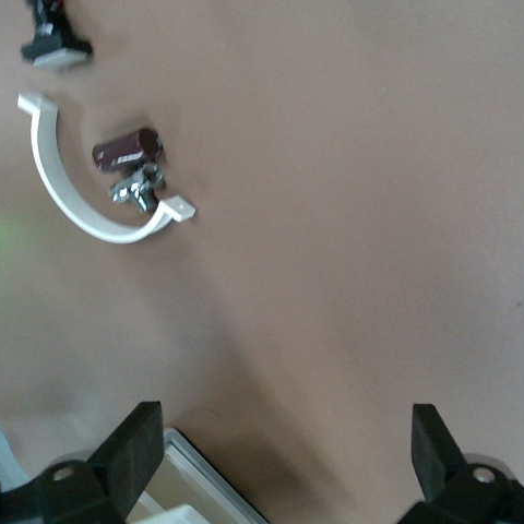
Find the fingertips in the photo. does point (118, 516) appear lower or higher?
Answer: Lower
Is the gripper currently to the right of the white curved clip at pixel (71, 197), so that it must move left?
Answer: Yep
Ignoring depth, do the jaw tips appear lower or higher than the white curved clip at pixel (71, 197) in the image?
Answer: Lower
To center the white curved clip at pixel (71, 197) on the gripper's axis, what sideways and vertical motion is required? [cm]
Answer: 24.9 centimetres left, then 11.1 centimetres up
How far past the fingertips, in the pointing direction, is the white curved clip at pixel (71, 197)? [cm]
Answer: Approximately 29.5 centimetres
